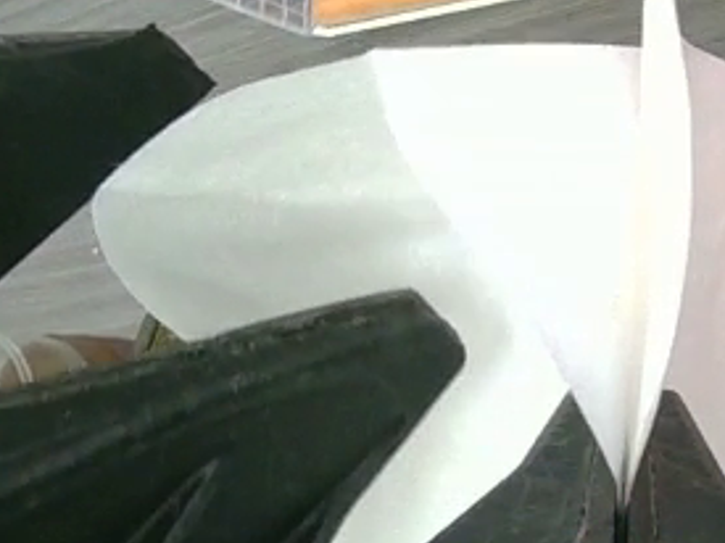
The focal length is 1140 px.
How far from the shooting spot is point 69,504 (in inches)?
5.37

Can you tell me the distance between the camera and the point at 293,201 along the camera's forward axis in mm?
159

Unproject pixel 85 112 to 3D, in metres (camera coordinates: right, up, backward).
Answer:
(-0.048, 0.029, -0.224)

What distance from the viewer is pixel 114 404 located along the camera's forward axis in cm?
14.0

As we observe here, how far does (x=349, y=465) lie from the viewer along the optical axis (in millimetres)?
161

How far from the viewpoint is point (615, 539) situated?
0.092m

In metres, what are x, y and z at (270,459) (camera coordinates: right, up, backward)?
(-0.011, -0.024, -0.153)

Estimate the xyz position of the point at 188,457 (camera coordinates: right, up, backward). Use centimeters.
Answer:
(-2.0, -2.2, -14.5)

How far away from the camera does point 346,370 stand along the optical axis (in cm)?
15.4

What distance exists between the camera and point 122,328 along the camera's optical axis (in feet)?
1.995

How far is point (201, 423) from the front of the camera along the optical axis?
144 millimetres

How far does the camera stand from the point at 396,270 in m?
0.161
